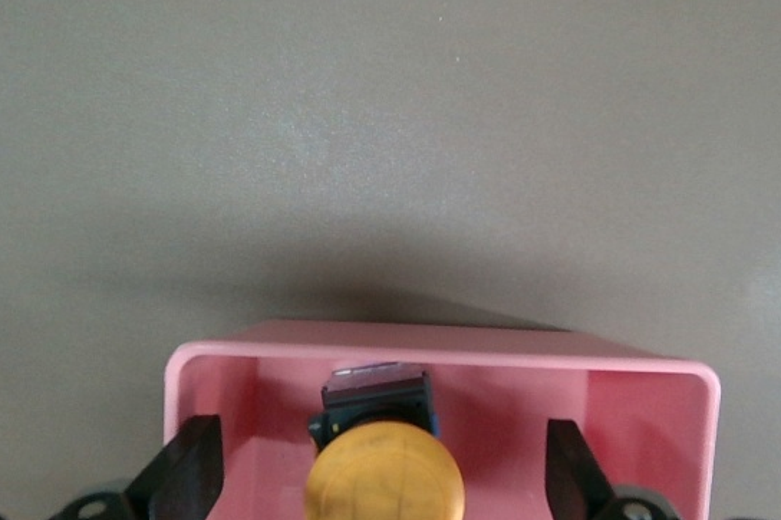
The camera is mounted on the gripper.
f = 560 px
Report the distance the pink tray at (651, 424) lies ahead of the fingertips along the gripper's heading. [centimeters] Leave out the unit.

1.2

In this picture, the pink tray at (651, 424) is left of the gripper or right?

right

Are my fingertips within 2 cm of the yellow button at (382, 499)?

no

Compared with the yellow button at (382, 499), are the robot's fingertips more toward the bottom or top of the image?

top

